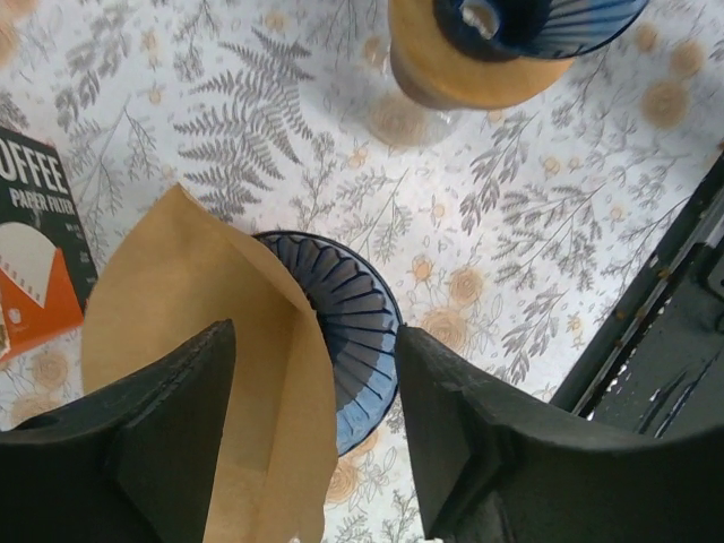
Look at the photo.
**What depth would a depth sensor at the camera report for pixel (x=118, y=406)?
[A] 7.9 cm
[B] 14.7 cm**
A

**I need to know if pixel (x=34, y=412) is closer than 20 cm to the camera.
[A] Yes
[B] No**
B

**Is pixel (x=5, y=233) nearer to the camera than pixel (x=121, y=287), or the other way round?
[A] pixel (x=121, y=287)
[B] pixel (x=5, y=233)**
A

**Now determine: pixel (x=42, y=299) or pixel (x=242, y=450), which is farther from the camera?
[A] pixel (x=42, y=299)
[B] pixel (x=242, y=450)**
A

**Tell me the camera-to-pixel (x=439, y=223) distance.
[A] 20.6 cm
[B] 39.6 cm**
B

